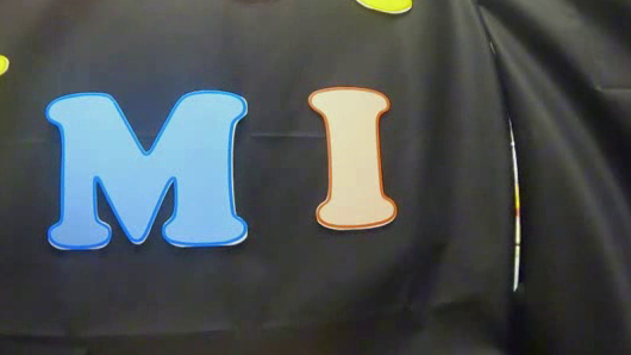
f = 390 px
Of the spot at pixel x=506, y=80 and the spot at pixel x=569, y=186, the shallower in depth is the spot at pixel x=569, y=186.
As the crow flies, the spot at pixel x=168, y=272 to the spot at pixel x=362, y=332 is 16.0 inches.
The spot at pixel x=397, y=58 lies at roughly 30.7 inches from the camera.
